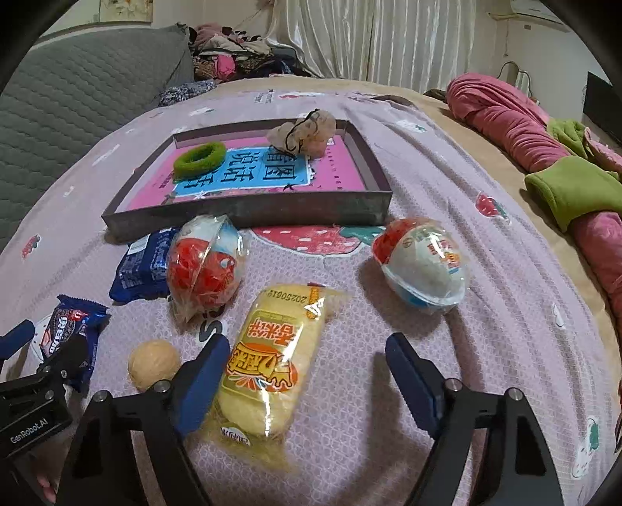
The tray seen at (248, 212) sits 20 cm from the camera.
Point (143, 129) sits 44 cm from the camera.
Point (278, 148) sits 28 cm from the camera.
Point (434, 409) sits 6 cm from the camera.
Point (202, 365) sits 8 cm from the camera.
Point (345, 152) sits 30 cm from the camera.
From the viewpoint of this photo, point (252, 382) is 9 cm away.
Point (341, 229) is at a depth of 21 cm.
